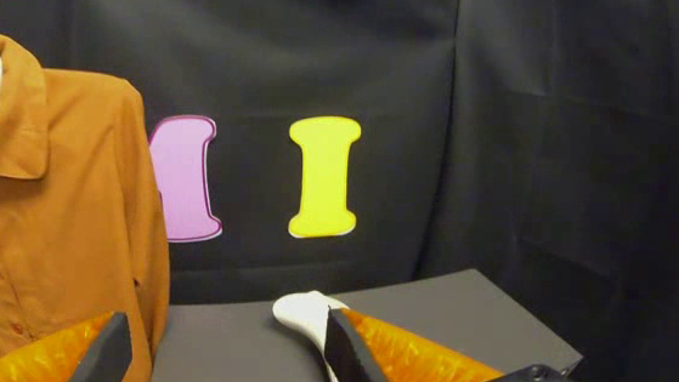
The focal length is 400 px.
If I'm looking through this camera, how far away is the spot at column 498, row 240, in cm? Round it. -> 98
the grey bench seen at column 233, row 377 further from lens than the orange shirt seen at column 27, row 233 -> Yep.
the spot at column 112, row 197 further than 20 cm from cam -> Yep.
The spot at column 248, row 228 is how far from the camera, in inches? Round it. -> 35
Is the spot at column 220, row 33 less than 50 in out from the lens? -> Yep.
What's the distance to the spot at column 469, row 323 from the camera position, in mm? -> 532
